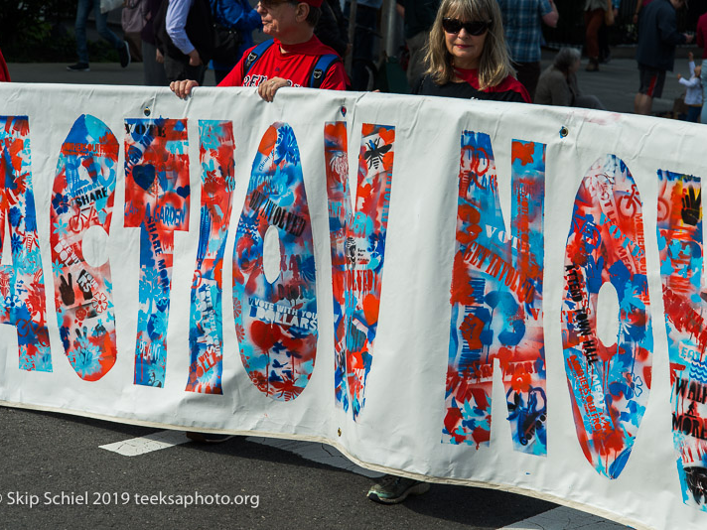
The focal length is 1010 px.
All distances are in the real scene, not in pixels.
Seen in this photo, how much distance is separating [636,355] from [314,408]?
1.40 m

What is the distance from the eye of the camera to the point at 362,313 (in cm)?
388

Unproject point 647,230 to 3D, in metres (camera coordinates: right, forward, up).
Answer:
(0.95, 3.25, 0.11)

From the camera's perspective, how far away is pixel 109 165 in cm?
459

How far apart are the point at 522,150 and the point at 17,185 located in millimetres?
2561

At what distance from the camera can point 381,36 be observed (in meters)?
10.8

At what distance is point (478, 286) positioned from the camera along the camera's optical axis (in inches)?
144

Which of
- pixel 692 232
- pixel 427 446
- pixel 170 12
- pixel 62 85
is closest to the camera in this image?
pixel 692 232

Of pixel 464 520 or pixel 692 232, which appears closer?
pixel 692 232

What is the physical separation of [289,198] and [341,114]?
1.35 ft

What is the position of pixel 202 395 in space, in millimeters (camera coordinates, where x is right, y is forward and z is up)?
(-649, 4342, -560)

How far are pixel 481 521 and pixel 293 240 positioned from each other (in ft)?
4.35

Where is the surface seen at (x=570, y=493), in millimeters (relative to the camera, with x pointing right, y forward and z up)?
(756, 3513, -798)

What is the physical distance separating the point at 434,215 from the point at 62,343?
206 centimetres

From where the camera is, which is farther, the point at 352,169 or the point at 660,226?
the point at 352,169

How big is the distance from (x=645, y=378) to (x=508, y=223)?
72 centimetres

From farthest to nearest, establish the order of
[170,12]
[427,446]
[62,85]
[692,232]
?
[170,12]
[62,85]
[427,446]
[692,232]

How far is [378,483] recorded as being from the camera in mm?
3880

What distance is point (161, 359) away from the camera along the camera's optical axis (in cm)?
447

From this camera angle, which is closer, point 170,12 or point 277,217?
point 277,217

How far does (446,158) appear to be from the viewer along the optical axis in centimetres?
366

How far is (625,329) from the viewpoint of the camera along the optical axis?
3339 mm

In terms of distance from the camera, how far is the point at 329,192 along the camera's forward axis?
4.01 meters
